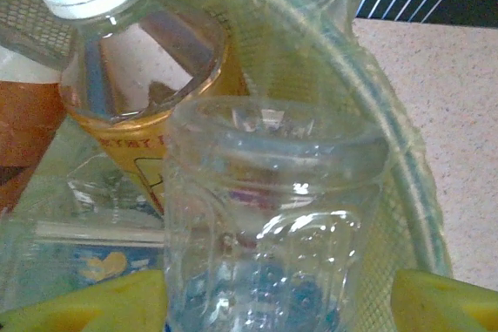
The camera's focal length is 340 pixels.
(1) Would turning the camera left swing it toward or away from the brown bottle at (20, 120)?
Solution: toward
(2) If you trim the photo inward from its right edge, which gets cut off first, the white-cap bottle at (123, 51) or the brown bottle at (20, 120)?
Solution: the white-cap bottle
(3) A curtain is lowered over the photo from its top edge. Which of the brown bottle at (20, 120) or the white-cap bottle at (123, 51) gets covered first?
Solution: the white-cap bottle
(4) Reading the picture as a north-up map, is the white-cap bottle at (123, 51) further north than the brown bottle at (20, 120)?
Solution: yes
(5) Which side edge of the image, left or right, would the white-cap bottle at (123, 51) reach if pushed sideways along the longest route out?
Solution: right
